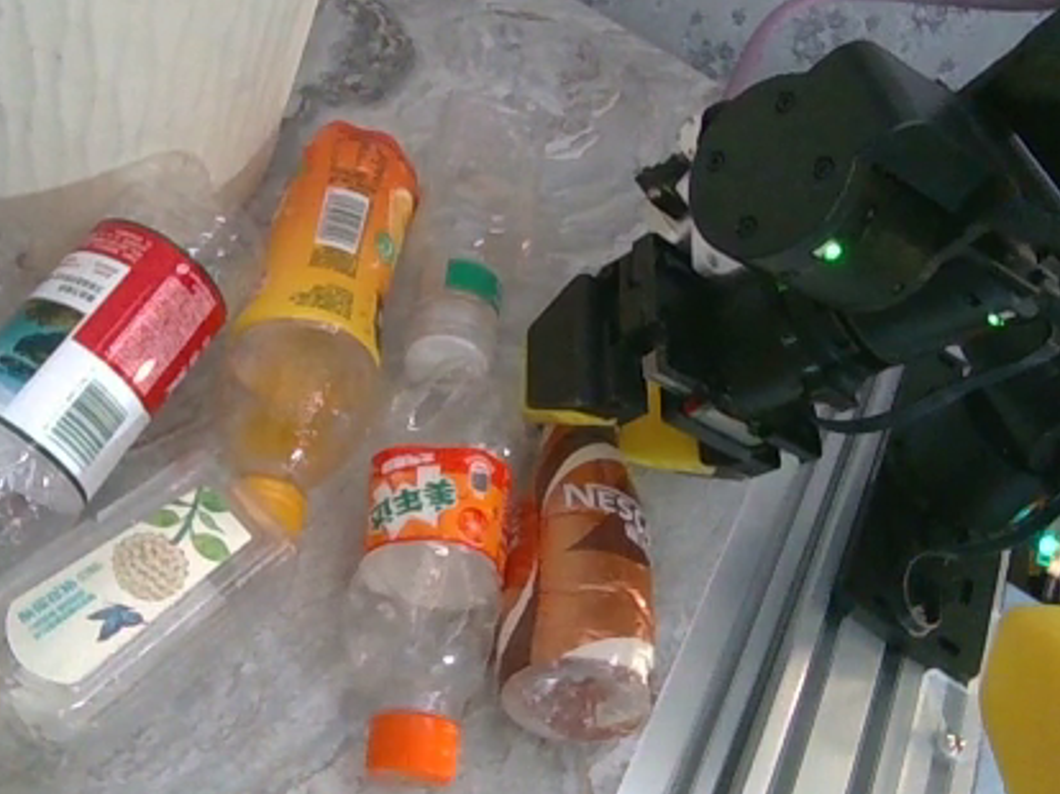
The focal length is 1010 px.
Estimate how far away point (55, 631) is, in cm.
29.5
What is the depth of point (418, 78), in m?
0.617
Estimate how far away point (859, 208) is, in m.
0.270
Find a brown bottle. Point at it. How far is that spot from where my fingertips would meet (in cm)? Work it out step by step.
Where the fingertips would meet: at (482, 663), depth ≈ 9.3 cm
Brown bottle: at (577, 575), depth ≈ 35.8 cm
Ahead = object depth − fingertip depth = 35.8 − 9.3 = 26.5 cm
Right of the fingertips ≈ 3.8 cm
Down from the fingertips ≈ 6.8 cm
Distance = √(ahead² + right² + down²) = √(26.5² + 3.8² + 6.8²) = 27.6 cm
